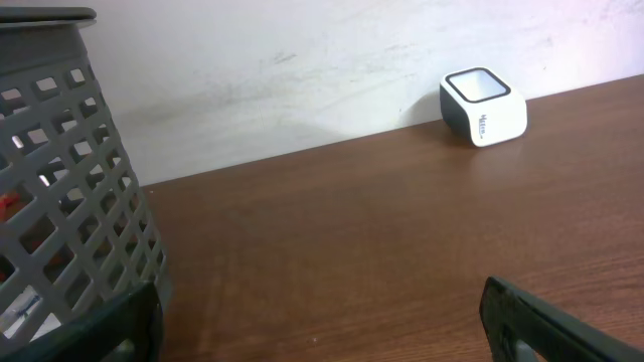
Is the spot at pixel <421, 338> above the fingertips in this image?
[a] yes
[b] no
b
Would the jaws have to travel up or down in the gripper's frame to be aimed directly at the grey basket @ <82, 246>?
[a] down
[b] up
a
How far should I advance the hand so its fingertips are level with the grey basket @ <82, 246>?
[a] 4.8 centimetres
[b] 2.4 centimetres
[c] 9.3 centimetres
c
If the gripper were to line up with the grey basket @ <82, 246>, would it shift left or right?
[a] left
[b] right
a
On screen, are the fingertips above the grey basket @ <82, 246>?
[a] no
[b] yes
a
